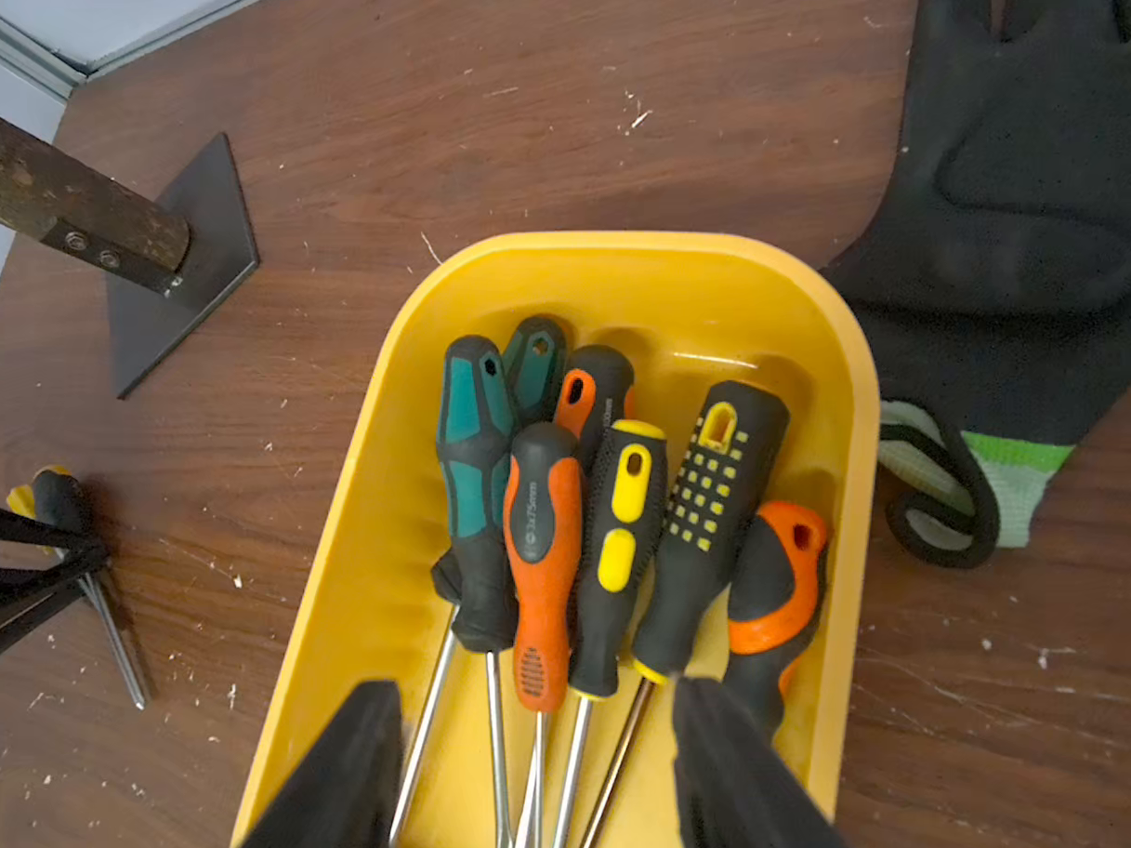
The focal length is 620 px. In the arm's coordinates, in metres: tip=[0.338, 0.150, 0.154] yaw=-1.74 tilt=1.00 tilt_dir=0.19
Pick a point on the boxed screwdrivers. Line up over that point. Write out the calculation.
Boxed screwdrivers: at (544, 533)
Spot straight below the gripper: (733, 699)
Offset right in the image ≈ -0.041 m
Offset up in the image ≈ 0.044 m
Image right, in the arm's axes = (cos(yaw), sin(yaw)) = (cos(-1.74), sin(-1.74)) = (-0.168, -0.986)
Image up, in the arm's axes = (-sin(yaw), cos(yaw)) = (0.986, -0.168)
Move = offset right × image right + offset up × image up = -0.041 × (-0.168, -0.986) + 0.044 × (0.986, -0.168) = (0.050, 0.033) m
Target = tip + move = (0.338, 0.150) + (0.050, 0.033) = (0.388, 0.183) m
Distance to move = √(0.050² + 0.033²) = 0.060 m
Lined up already (within 0.02 m)? 0.060 ≥ 0.02, so no
